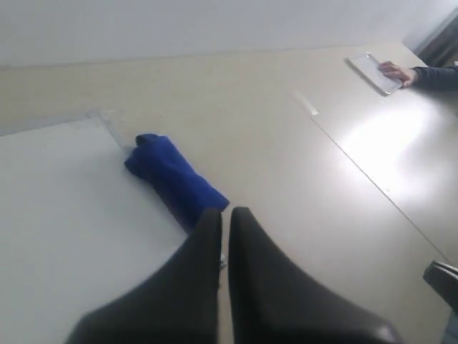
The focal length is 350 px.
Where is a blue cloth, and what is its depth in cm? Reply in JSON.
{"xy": [174, 179], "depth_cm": 49.2}
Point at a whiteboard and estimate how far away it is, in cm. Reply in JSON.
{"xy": [57, 214], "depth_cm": 42.2}
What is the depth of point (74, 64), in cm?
59.1
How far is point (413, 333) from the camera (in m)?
0.549
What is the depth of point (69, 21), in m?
0.515
